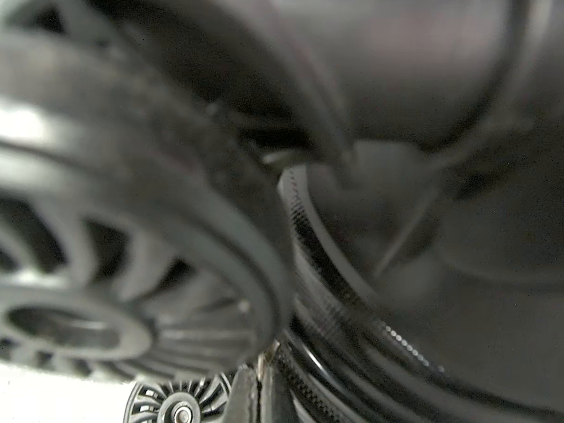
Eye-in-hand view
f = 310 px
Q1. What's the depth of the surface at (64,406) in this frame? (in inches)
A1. It's roughly 6.6 in from the lens.

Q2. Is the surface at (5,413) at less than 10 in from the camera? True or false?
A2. True.

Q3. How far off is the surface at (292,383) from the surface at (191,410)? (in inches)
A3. The distance is about 3.7 in.

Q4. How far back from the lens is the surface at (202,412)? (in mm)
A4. It's 172 mm away.

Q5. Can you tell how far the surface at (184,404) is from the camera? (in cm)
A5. Estimated at 17.4 cm.

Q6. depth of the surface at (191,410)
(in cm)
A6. About 17.3 cm.

